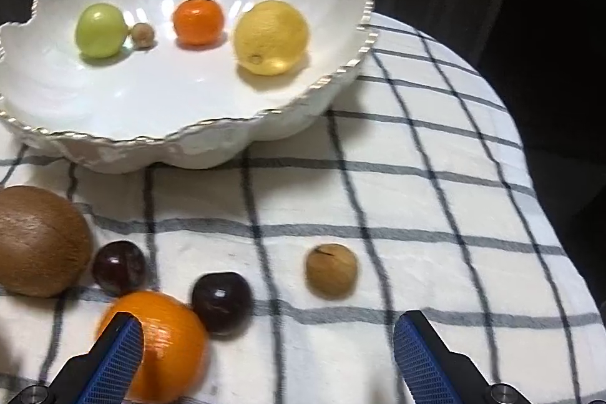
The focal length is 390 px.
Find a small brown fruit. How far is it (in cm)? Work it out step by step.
Pixel: (332, 267)
Opposite edges: (331, 243), (331, 298)
Size in pixels = 298 - 243 = 55 px
Real size: about 2.6 cm
Distance from the camera = focal length * real size / size in pixels = 390 * 2.6 / 55 = 18.4 cm
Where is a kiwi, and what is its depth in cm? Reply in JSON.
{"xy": [30, 236], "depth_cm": 15.0}
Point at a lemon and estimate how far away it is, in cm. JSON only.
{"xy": [269, 33], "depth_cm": 24.5}
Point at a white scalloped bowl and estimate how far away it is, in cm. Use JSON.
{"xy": [169, 103], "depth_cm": 26.2}
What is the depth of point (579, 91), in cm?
42.9
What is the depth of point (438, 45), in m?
0.359
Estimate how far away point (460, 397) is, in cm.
7.1
